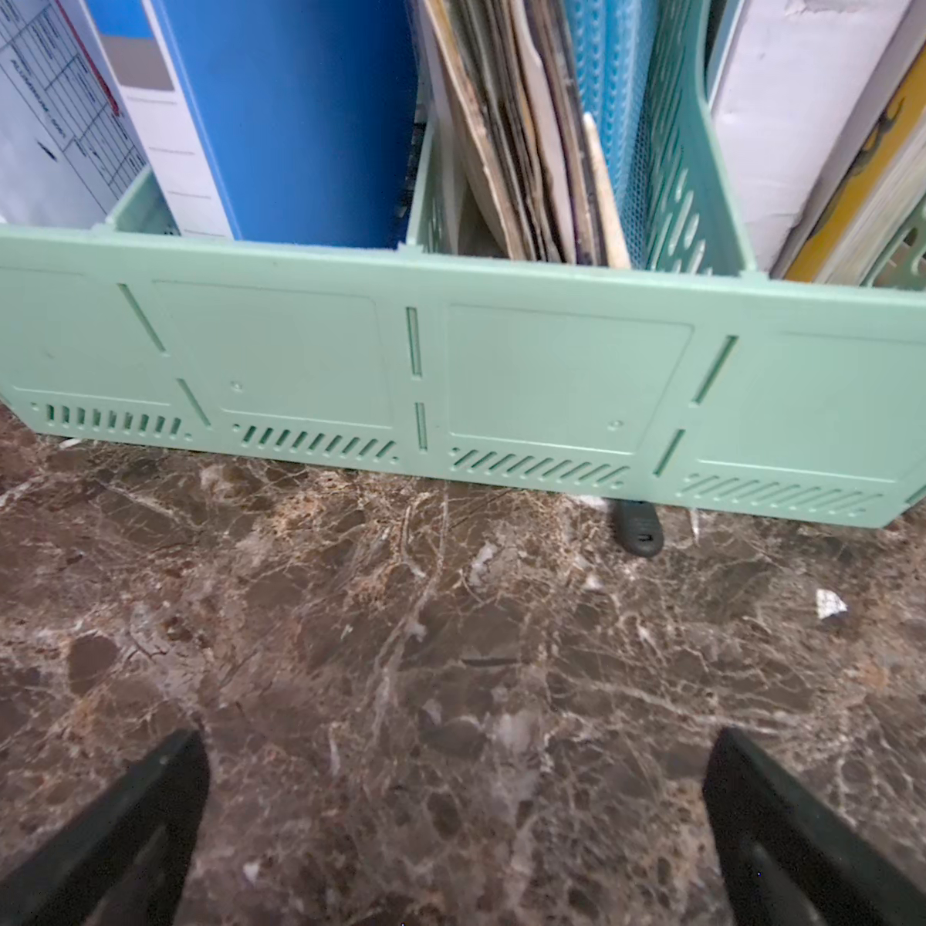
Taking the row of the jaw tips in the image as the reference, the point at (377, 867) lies below it.
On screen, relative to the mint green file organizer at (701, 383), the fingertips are lower.
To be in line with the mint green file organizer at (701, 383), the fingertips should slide 68 millimeters right.
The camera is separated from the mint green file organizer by 140 millimeters.
